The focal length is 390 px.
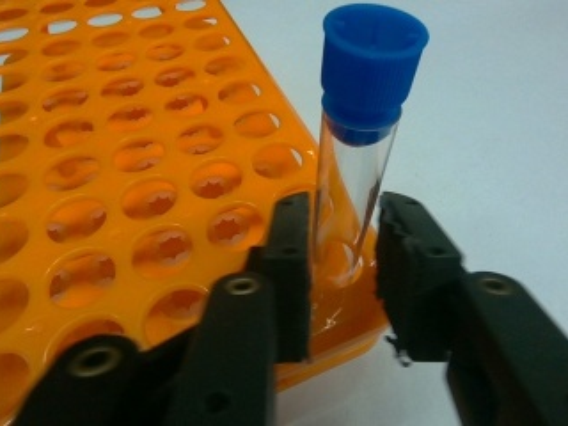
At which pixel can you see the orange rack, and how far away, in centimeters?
(102, 141), 14.9 centimeters

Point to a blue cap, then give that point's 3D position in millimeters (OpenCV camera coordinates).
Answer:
(371, 64), at (11, -19, 48)

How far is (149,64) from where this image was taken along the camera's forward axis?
0.182m

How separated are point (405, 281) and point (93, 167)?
0.386ft

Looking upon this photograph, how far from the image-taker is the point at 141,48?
0.625ft

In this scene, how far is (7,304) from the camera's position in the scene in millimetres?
112

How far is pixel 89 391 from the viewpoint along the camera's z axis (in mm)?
54

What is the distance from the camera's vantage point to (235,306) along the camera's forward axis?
2.61 inches

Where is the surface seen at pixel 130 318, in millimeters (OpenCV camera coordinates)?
(-41, 28, 105)

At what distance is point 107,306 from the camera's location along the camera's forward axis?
0.107 meters

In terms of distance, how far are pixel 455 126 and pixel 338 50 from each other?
7.96 inches

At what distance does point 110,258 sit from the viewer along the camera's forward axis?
4.61 inches

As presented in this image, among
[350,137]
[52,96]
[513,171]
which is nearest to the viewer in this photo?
[350,137]

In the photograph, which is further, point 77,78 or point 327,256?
point 77,78

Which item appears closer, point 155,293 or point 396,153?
point 155,293

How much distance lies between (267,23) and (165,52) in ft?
0.463

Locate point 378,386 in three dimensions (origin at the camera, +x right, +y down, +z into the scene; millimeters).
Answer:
(34, 62, 136)

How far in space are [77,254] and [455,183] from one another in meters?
0.172

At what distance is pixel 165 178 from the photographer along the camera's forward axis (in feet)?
0.448
